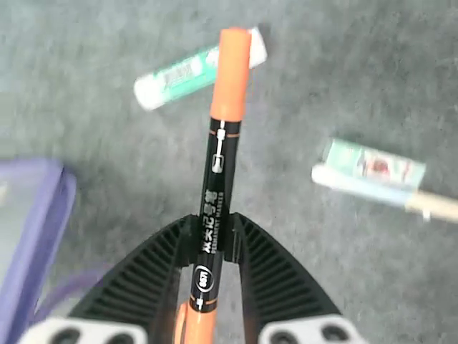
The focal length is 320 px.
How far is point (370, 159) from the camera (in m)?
0.203
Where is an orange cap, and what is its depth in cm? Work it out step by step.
Location: (227, 104)
Edges: (217, 72), (248, 76)
Apparent size = sqrt((248 - 217)^2 + (76 - 72)^2) = 31 px
Physical size: about 1.1 cm
Distance from the camera = focal length * physical size / apparent size = 320 * 1.1 / 31 = 11.4 cm
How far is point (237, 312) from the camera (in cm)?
24.3
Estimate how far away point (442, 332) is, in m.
0.223
